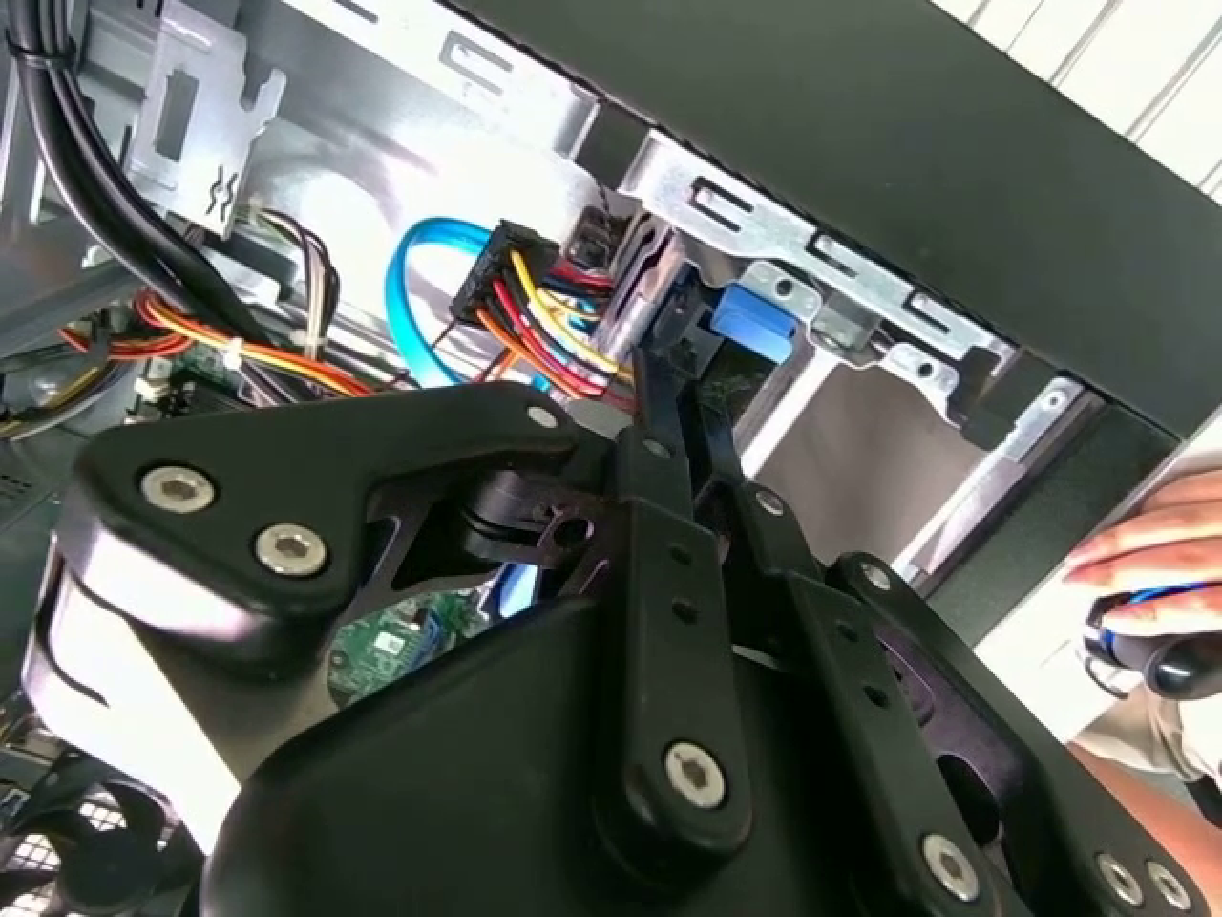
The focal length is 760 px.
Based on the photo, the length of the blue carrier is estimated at 1.6 centimetres.
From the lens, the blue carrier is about 15.1 centimetres away.
